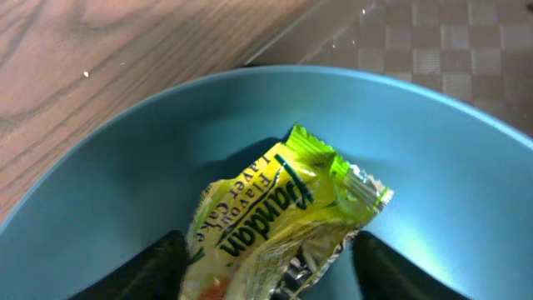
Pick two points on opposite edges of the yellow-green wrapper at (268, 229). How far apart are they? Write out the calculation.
Actual size ≈ 4.6 cm
Edge pixels: (216, 182), (320, 276)
Size in pixels = sqrt((320 - 216)^2 + (276 - 182)^2) = 140 px
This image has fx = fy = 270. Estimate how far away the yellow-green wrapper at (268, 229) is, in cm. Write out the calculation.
Distance = focal length * actual size / size in pixels = 270 * 4.6 / 140 = 8.9 cm
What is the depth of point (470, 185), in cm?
8.4
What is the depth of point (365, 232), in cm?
8.9
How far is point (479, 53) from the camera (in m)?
0.122
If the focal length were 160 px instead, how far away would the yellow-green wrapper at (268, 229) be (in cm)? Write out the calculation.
Distance = focal length * actual size / size in pixels = 160 * 4.6 / 140 = 5.3 cm
